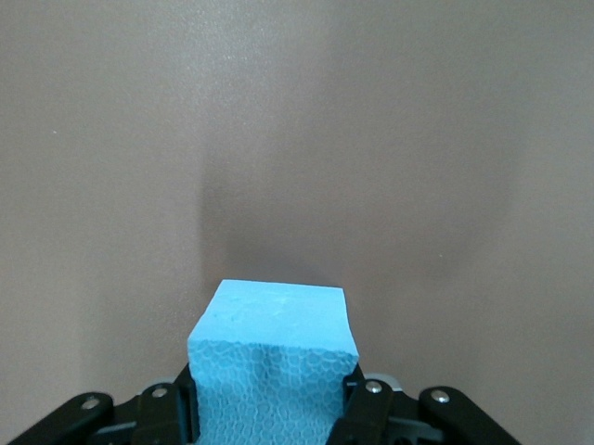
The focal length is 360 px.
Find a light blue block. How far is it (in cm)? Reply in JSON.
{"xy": [273, 349], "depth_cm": 11.9}
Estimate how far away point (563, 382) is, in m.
0.19
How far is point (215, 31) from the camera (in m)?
0.16
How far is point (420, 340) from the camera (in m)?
0.18
